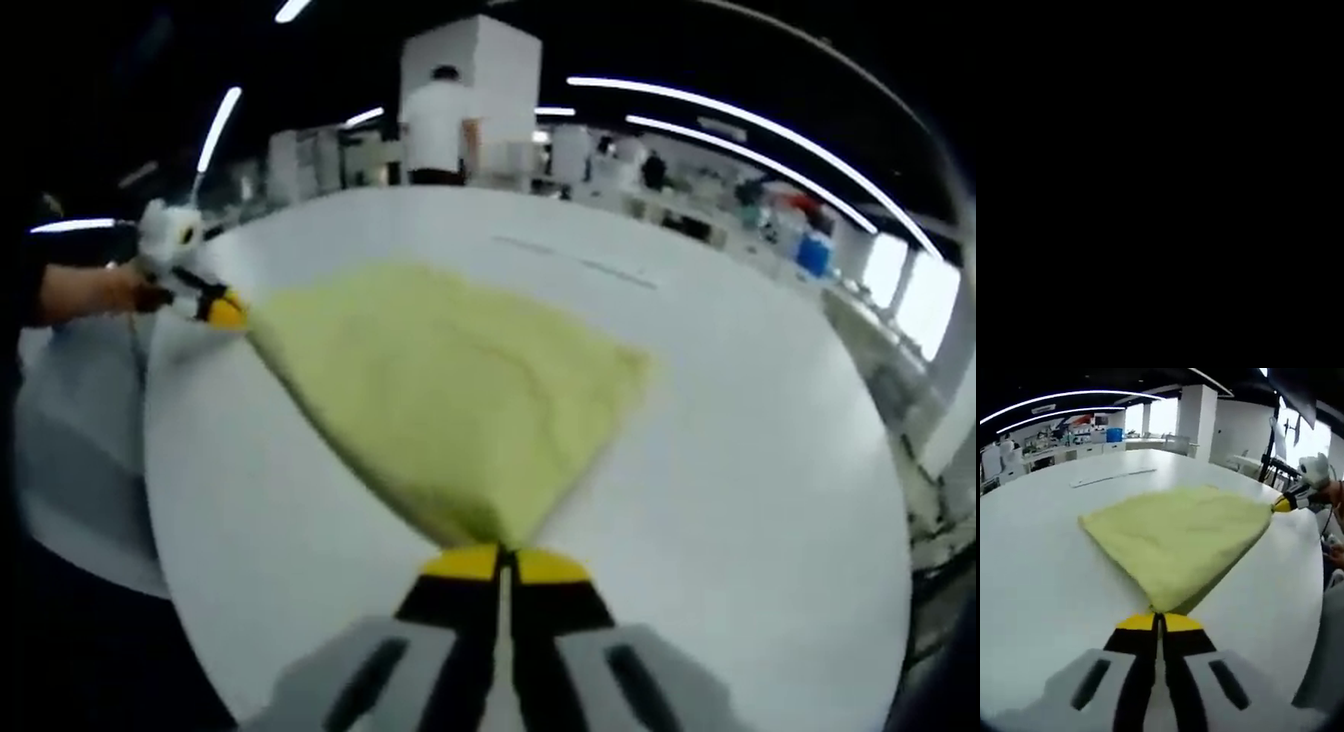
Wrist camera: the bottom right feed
**Camera distance of the pale yellow garment @ (1181, 538)? Use inches. A rough figure will do.**
About 8 inches.

**I'd like the distance from the camera to the thin line marking @ (1111, 478). Use inches. A rough figure will do.**
About 17 inches.

**does the surface at (1177, 443) sit closer to the lens than the surface at (1229, 505) does
Reply YES or NO.**
NO.

**Between the thin line marking @ (1111, 478) and the pale yellow garment @ (1181, 538), what's the distance? Use inches. A rough figure will do.**
About 13 inches.

**How far is the surface at (1172, 527) to the surface at (1101, 531)? Use inches. A rough figure will do.**
About 4 inches.

**Give me the range from the camera to the surface at (1101, 531). Use inches. A rough figure will do.**
About 9 inches.

**Say the depth of the surface at (1276, 477). Use inches. A rough figure will do.**
About 53 inches.

